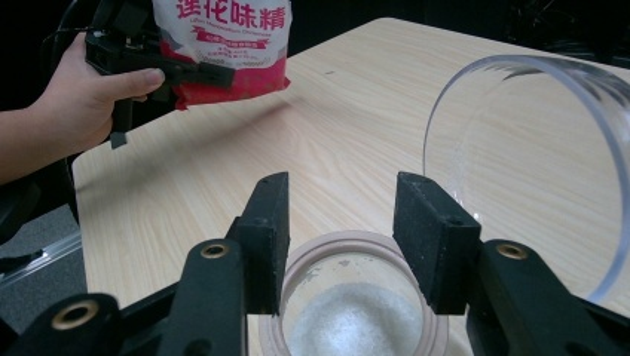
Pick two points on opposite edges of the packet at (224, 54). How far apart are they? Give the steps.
True size ≈ 12.7 cm
Endpoints: (162, 54), (286, 54)
Apparent size = 286 - 162 = 124 px
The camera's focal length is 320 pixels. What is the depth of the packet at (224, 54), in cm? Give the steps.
Depth = focal length × true size / apparent size = 320 × 12.7 / 124 = 32.8 cm
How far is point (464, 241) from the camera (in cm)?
7.2
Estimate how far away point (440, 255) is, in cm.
7.4
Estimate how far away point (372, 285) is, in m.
0.16
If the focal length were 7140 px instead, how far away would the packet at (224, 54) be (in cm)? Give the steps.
Depth = focal length × true size / apparent size = 7140 × 12.7 / 124 = 731.3 cm
